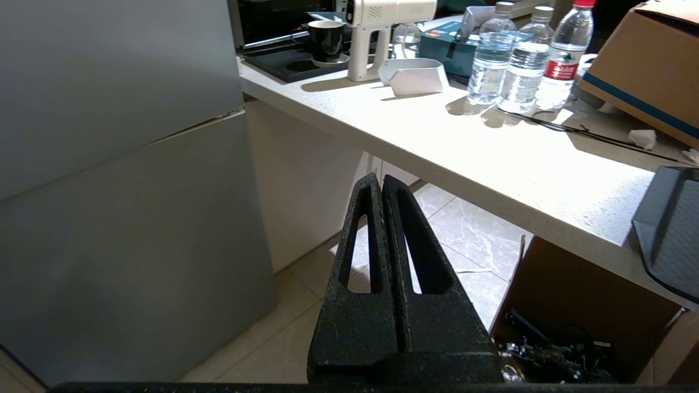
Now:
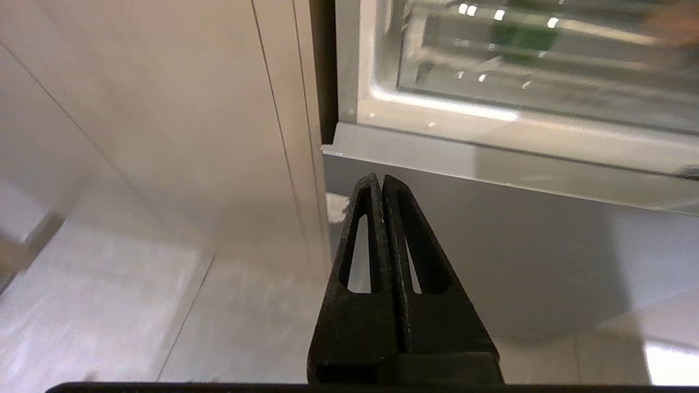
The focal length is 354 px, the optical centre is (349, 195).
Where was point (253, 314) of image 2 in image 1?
out of view
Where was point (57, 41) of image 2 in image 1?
out of view
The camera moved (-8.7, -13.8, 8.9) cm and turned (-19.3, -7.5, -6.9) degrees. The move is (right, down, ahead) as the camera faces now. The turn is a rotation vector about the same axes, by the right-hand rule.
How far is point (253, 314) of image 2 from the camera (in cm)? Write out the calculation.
Match in image 1: out of view, so can't triangulate
Estimated depth ≈ 111.0 cm
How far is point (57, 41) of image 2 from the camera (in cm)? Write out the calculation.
Match in image 1: out of view, so can't triangulate
Estimated depth ≈ 53.0 cm
